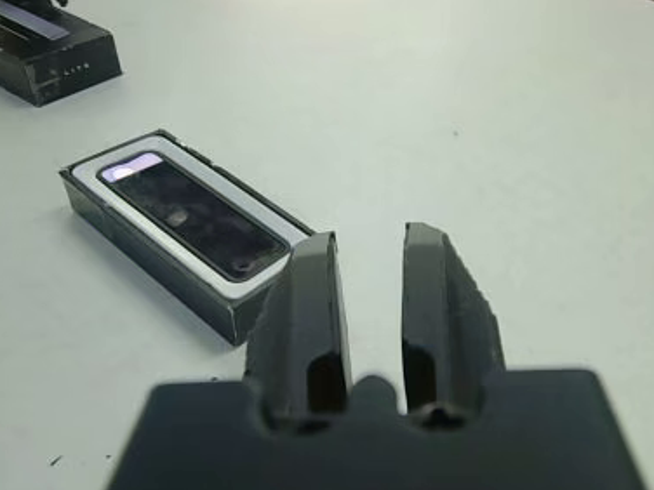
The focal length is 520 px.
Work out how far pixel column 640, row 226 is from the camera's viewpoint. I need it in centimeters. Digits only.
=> 25
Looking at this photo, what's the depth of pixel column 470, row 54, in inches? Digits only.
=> 15
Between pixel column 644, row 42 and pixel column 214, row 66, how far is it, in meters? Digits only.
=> 0.36
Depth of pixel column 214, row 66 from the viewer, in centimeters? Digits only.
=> 34
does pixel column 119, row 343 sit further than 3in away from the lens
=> yes
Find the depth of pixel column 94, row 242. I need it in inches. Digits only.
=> 9
